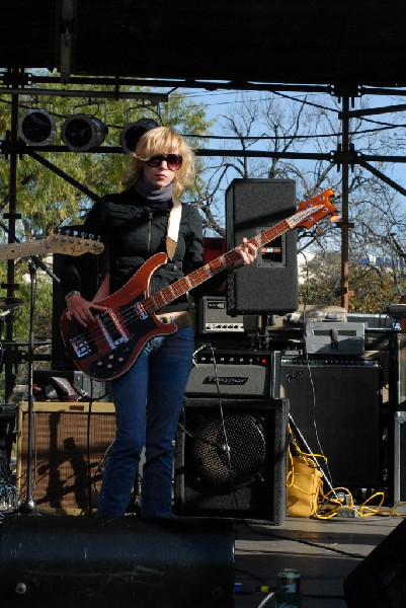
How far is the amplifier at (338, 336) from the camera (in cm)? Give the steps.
Opposite edges: (304, 337), (364, 339)
Real size ≈ 39.0 cm
Size in the image = √((364 - 304)² + (339 - 337)²) = 60 px
Focal length ≈ 930 px
Depth = focal length × real size / size in the image = 930 × 39.0 / 60 = 604.5 cm
